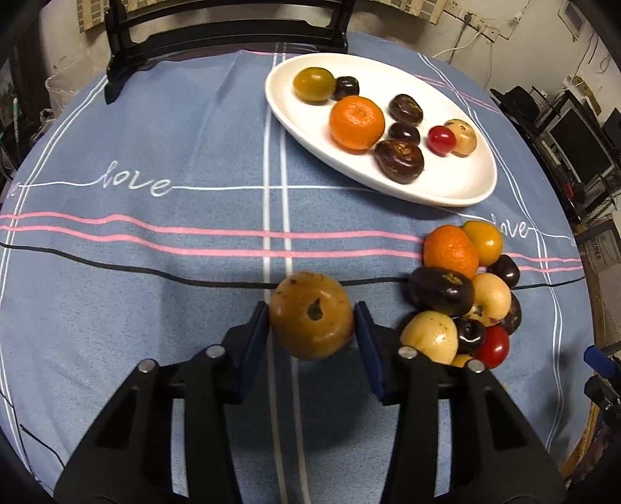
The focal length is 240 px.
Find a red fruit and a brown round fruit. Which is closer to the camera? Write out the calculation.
Red fruit: pixel (441, 138), depth ≈ 19.6 cm
Brown round fruit: pixel (311, 315), depth ≈ 10.4 cm
Depths: 10.4 < 19.6
Closer: brown round fruit
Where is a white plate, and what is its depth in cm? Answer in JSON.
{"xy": [449, 181], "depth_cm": 19.9}
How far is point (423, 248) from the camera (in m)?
0.158
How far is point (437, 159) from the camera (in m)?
0.212
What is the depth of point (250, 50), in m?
0.268
